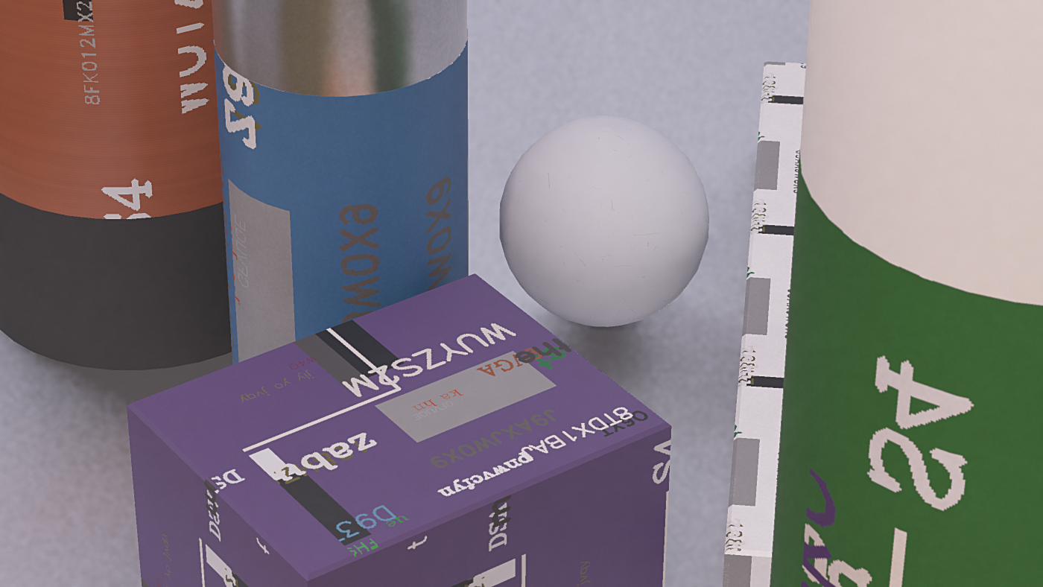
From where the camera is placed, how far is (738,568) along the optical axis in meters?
0.56

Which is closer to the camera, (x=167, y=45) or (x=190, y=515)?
(x=190, y=515)

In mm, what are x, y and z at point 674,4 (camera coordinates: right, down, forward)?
(42, -80, 798)

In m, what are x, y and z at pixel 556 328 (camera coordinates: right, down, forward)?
(0.008, 0.008, 0.662)

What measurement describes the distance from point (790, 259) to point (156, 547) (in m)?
0.16

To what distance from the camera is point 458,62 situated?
0.58m

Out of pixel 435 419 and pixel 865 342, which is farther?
pixel 435 419

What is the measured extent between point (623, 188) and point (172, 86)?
10.1 cm

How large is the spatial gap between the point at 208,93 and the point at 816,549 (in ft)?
0.72

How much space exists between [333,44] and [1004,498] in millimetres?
191

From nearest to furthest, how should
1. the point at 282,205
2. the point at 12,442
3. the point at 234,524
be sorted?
the point at 234,524 → the point at 282,205 → the point at 12,442

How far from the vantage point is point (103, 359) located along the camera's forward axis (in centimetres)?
64.6

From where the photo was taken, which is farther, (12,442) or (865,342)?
(12,442)

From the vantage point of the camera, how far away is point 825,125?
0.41m

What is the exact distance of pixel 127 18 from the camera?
599 millimetres

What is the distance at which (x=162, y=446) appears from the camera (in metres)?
0.55

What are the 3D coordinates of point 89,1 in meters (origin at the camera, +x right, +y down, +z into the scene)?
(-0.089, -0.061, 0.596)

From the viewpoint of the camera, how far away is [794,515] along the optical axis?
0.45m

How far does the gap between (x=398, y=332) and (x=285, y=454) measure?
0.05 m

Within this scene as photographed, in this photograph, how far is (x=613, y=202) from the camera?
63.2cm

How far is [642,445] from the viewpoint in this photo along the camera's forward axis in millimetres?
549

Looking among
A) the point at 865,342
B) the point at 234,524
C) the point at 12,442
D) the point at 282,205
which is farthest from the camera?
the point at 12,442

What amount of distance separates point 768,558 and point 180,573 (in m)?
0.11
